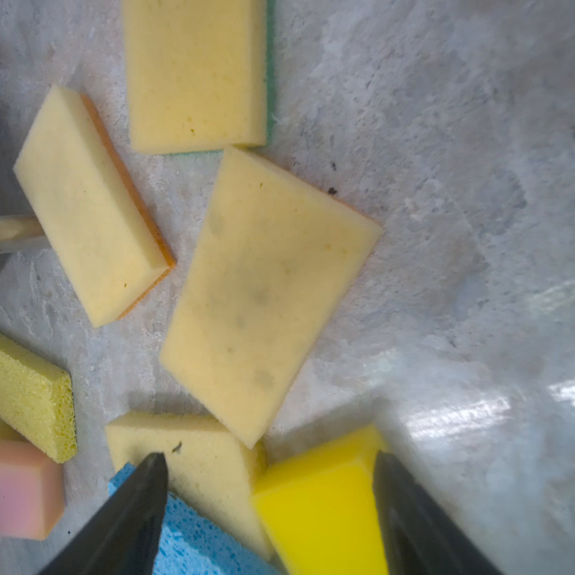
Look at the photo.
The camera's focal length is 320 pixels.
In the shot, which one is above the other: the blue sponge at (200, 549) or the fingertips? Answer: the fingertips
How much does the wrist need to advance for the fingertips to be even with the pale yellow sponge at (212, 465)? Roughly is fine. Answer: around 5cm
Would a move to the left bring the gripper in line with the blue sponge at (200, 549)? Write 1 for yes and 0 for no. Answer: 1
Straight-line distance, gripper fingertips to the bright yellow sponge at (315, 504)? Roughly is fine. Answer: around 7cm
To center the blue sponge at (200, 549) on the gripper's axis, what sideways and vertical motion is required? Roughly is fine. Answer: 3cm to the left / 10cm down
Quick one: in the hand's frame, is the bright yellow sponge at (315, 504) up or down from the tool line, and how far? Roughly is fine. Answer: 6cm down
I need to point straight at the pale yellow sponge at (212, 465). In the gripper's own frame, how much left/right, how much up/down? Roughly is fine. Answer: 3cm to the left / 7cm down
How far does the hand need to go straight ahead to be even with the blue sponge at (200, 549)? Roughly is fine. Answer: around 3cm
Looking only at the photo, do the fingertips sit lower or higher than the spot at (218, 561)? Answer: higher
